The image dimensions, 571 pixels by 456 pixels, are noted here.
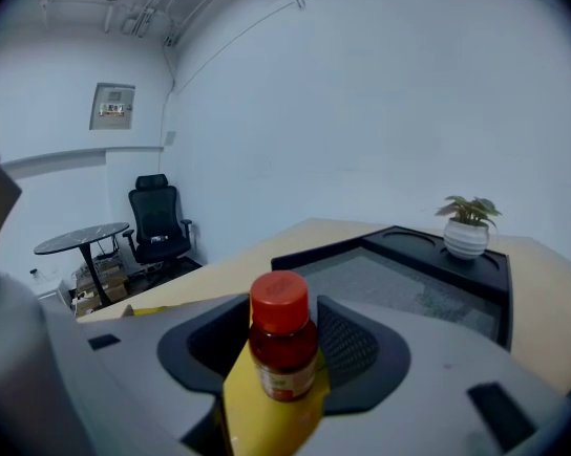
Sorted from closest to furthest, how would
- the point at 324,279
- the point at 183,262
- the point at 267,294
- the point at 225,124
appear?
the point at 267,294, the point at 324,279, the point at 225,124, the point at 183,262

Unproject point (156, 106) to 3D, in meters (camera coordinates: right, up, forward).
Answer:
(-1.556, 1.454, 1.261)

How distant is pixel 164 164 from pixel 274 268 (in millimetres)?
2138

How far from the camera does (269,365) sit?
0.263 ft

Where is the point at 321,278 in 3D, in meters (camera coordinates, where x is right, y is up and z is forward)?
(0.043, -0.060, 0.182)

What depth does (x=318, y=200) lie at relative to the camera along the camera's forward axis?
75.8cm

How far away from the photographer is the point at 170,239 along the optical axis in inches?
57.92

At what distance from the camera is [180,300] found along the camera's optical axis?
219 mm

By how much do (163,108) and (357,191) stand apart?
7.640ft

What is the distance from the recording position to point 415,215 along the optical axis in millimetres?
540

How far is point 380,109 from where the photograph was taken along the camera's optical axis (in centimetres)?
49.3

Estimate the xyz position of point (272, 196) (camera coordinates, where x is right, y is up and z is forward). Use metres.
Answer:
(-0.076, 0.183, 0.904)

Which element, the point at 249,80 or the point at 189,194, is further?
the point at 189,194

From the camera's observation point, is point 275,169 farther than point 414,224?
Yes

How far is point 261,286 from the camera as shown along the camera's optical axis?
3.45 inches

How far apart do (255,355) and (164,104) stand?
249.8cm

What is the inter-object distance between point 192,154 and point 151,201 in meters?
0.719

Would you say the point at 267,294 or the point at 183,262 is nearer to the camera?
the point at 267,294

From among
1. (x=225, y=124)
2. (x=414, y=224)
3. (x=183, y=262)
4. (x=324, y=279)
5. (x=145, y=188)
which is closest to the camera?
(x=324, y=279)

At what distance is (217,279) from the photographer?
0.934 ft

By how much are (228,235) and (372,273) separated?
3.955 feet

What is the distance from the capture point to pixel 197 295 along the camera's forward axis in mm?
237

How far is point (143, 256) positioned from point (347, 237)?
1574mm
